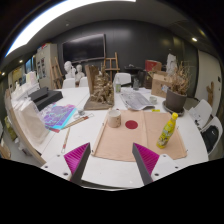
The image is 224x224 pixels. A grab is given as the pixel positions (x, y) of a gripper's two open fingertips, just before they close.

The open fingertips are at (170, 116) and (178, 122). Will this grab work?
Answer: Yes

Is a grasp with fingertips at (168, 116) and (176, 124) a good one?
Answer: Yes

